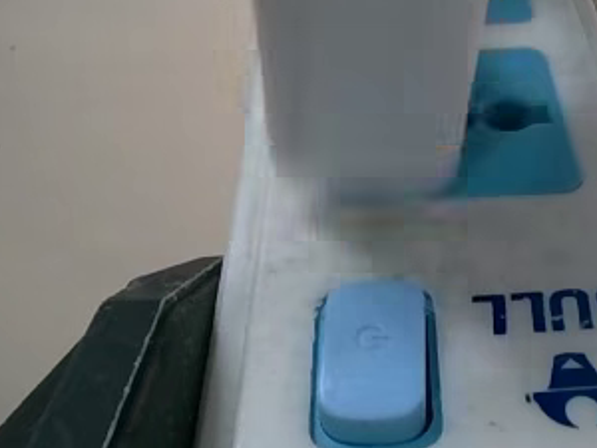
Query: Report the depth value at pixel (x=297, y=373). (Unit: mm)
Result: about 79 mm
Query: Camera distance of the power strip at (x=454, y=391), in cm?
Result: about 8 cm
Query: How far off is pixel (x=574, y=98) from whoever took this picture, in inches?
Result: about 4 in
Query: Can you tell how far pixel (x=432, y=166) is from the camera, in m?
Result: about 0.09 m
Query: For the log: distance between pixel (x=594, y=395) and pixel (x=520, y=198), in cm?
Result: about 3 cm
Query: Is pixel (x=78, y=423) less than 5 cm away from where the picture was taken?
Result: no
